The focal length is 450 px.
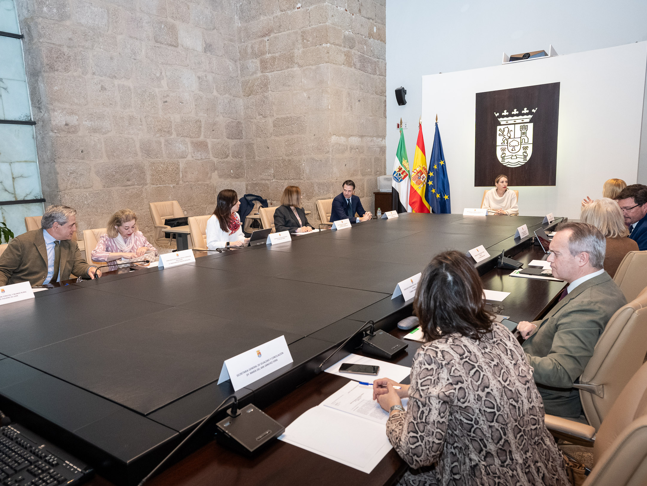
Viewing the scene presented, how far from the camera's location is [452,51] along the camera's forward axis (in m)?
6.97

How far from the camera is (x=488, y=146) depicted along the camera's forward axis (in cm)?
631

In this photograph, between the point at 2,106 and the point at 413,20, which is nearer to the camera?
the point at 2,106

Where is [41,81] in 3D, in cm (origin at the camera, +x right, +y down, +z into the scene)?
(-319, -182, 502)

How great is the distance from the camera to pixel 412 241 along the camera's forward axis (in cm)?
350

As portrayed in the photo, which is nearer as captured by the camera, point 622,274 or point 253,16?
point 622,274

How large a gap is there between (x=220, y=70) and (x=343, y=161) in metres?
2.40

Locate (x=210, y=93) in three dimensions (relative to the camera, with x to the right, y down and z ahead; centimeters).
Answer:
(-174, -229, 686)

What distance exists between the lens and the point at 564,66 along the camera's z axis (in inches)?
222

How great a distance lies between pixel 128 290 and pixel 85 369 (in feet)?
3.32

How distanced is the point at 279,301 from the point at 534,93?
209 inches

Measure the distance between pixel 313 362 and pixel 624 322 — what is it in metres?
1.00

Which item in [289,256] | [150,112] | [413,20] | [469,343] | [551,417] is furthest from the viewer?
[413,20]

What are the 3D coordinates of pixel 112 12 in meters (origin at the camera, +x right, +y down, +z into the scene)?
(-2.62, -2.85, 5.51)

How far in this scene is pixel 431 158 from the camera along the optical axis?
6703 mm

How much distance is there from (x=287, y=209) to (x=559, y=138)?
3732 millimetres

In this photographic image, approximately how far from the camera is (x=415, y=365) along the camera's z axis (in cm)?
104

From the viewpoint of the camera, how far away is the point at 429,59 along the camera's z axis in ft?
23.6

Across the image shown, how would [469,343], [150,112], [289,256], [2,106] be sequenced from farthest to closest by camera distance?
[150,112] → [2,106] → [289,256] → [469,343]

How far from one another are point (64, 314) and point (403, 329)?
4.81 ft

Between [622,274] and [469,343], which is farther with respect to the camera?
[622,274]

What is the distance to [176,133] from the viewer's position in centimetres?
648

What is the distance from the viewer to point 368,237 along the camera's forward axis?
381 centimetres
